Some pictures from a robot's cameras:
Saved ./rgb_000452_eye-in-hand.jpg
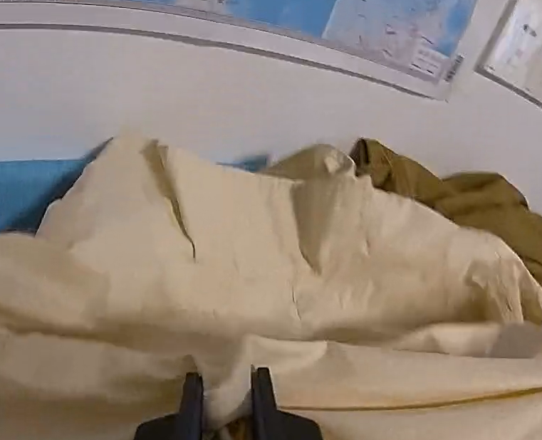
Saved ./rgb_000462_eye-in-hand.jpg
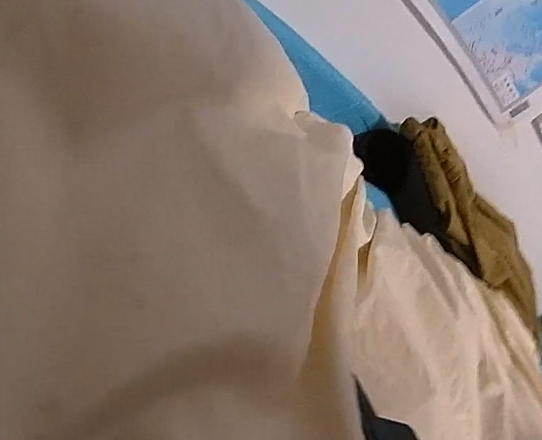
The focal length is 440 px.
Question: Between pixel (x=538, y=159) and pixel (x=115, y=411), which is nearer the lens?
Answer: pixel (x=115, y=411)

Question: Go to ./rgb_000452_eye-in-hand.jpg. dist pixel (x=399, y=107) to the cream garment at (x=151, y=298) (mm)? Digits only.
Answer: 259

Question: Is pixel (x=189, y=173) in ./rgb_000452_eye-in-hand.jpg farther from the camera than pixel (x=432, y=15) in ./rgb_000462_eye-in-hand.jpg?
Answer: no

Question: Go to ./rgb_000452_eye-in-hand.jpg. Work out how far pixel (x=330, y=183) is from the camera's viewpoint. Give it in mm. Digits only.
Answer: 259

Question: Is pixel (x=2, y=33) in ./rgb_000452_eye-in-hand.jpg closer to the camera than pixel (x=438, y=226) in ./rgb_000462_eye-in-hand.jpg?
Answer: yes

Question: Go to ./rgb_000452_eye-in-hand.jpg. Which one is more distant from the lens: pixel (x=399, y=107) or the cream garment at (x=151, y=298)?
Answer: pixel (x=399, y=107)

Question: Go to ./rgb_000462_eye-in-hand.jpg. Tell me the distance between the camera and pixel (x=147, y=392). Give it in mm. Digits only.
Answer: 70

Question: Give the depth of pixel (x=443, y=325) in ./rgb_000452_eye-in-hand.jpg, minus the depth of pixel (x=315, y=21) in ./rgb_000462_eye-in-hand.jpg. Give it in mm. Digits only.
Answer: -58

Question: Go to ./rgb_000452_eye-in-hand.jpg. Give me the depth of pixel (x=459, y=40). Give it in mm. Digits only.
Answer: 316

